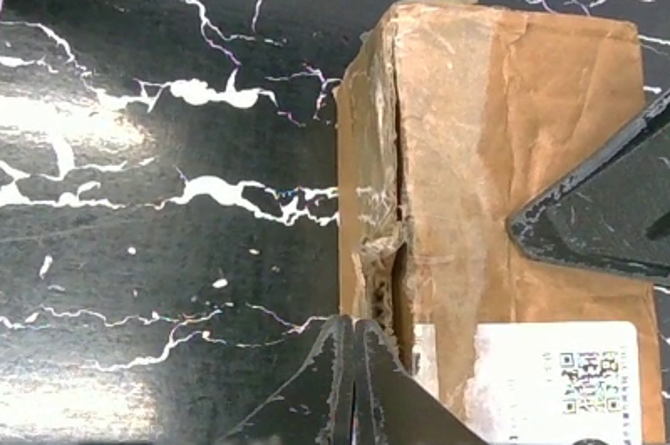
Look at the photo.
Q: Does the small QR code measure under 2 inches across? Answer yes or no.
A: yes
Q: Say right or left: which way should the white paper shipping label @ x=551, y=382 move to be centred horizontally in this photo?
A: left
